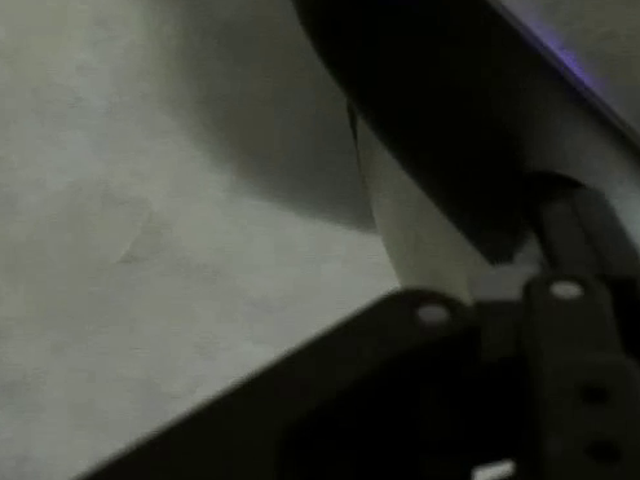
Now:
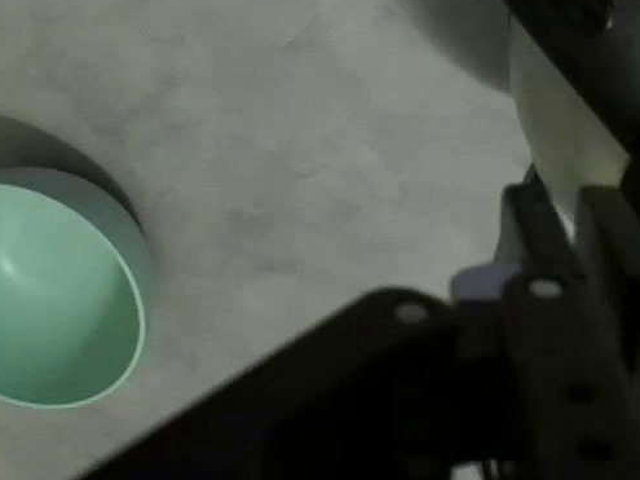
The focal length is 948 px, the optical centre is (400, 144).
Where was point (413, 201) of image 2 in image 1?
hidden
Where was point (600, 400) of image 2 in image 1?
on the gripper
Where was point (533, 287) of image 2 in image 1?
on the gripper
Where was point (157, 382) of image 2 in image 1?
out of view
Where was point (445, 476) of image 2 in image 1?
on the gripper
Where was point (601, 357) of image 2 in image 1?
on the gripper
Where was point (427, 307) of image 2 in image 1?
on the gripper
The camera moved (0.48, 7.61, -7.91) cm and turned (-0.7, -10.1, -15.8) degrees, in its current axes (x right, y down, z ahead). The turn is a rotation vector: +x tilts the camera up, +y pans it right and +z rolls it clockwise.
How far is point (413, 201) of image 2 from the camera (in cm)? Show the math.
Match in image 1: hidden, so can't triangulate
Depth ~ 55.6 cm
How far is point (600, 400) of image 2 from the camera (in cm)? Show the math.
Match in image 1: it moves with the camera, so can't triangulate
Depth ~ 9.6 cm
